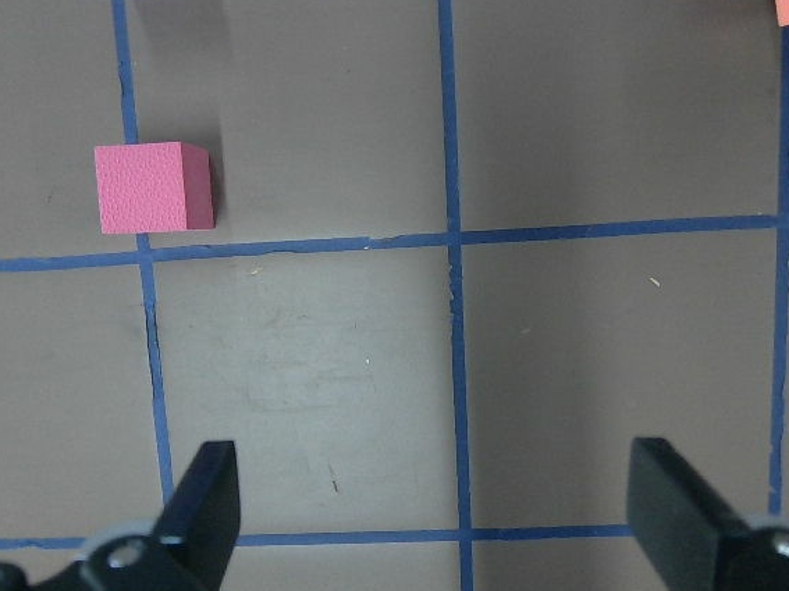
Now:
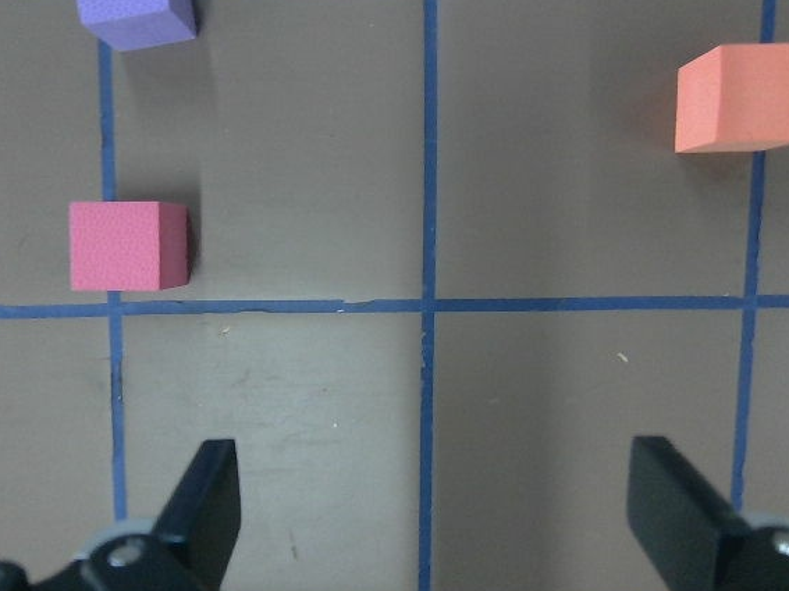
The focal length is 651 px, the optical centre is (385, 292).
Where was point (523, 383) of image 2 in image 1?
[553, 311]
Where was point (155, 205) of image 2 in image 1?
[177, 145]
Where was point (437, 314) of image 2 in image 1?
[463, 247]
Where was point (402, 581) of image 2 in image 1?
[443, 511]
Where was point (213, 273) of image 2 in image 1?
[238, 216]
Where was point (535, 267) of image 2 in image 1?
[561, 194]
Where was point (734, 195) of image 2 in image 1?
[766, 108]
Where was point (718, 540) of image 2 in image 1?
on the gripper
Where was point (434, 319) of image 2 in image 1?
[460, 252]
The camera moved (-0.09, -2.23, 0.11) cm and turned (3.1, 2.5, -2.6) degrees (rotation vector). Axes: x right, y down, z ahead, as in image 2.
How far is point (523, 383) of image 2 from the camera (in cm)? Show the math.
In image 1: (553, 311)
Lens distortion: small
With the camera's turn undone = (553, 311) rotated by (-3.1, -2.5, 2.6) degrees = (522, 353)
Disparity in y = 353 - 383 = -30 px
Pixels from centre = 353 - 292 = 61 px
Depth = (focal length * move down - pixels from centre * move ahead) / disparity = (651 * (-2.23) - 61 * 0.11) / (-30) = (-1451.73 - 6.71) / (-30) = -1458.44 / (-30) = 48.6 cm
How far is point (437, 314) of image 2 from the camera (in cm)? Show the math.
In image 1: (463, 247)
Lens distortion: small
With the camera's turn undone = (463, 247) rotated by (-3.1, -2.5, 2.6) degrees = (435, 285)
Disparity in y = 285 - 314 = -29 px
Pixels from centre = 285 - 292 = -7 px
Depth = (focal length * move down - pixels from centre * move ahead) / disparity = (651 * (-2.23) - (-7) * 0.11) / (-29) = (-1451.73 - (-0.77)) / (-29) = -1450.96 / (-29) = 50.0 cm
